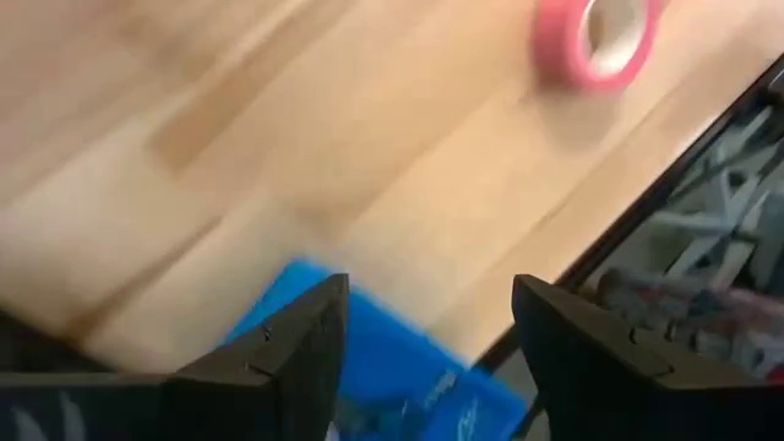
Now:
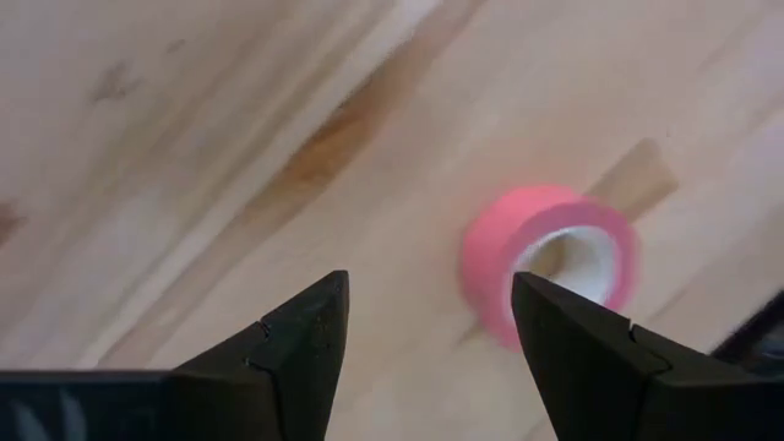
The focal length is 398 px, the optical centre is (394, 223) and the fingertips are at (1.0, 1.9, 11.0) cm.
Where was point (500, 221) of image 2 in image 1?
out of view
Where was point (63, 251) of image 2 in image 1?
out of view
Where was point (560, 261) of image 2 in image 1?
[603, 25]
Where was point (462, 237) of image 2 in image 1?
[534, 12]
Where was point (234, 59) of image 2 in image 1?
out of view
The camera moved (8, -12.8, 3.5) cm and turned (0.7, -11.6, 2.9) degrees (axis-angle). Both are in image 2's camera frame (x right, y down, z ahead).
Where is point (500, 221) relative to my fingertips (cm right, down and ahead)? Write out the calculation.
Same point in image 1: out of view, so can't triangulate
Depth by eye ≈ 14.6 cm
Right of the camera = (x - centre x) × depth / focal length = (500 - 394) × 14.6 / 398 = 3.9 cm
Down from the camera = (y - centre y) × depth / focal length = (221 - 223) × 14.6 / 398 = -0.1 cm
From the fingertips = (right, down, depth) - fingertips = (3.9, -0.1, 14.6) - (1.0, 1.9, 11.0) = (2.9, -2.0, 3.6) cm
If I closed now, would that point be between the fingertips? no
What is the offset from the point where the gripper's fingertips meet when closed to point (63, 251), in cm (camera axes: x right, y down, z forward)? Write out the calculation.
Same point in image 1: out of view, so can't triangulate
Depth by eye ≈ 12.4 cm
Right of the camera ≈ -10.5 cm
Down from the camera ≈ 0.9 cm
From the fingertips = (right, down, depth) - fingertips = (-10.5, 0.9, 12.4) - (1.0, 1.9, 11.0) = (-11.5, -1.0, 1.4) cm
If I closed now, would that point be between the fingertips? no
